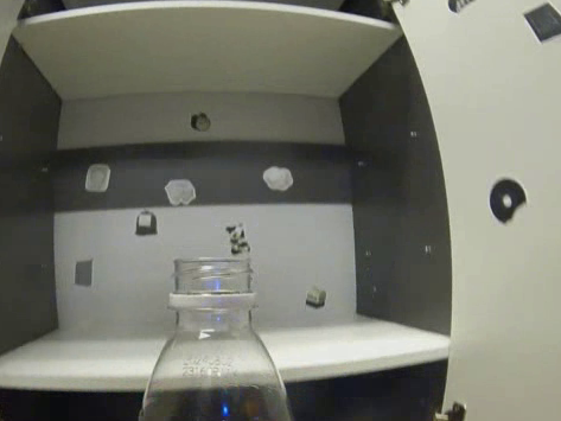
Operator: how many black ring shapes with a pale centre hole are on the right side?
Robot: There is one.
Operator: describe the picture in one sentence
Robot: An uncapped clear plastic bottle is in the foreground, facing an open cabinet with several small sticker-like shapes on its back wall.
Operator: Range to the spot at column 515, row 263 in millimeters? Reply in plain English.
Robot: Relative to the camera, the spot at column 515, row 263 sits at a depth of 279 mm.
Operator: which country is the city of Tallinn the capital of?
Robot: Tallinn is the capital of Estonia.
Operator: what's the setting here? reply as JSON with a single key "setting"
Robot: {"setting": "open cabinet with pale shelves and dark side walls"}
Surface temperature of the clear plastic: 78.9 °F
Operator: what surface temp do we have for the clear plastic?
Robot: The clear plastic's surface temperature is 78.9 °F.
